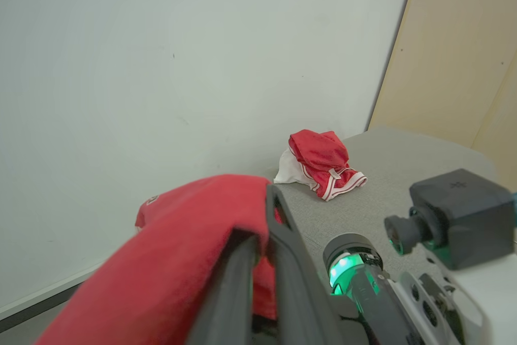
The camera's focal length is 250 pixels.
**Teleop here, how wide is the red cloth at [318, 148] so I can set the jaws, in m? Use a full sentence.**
In reality, the red cloth at [318, 148] is 0.108 m wide.

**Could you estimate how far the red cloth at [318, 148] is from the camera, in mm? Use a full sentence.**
Measured from the camera, the red cloth at [318, 148] is 543 mm away.

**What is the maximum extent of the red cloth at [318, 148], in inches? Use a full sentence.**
The physical length of the red cloth at [318, 148] comes to roughly 6.5 in.

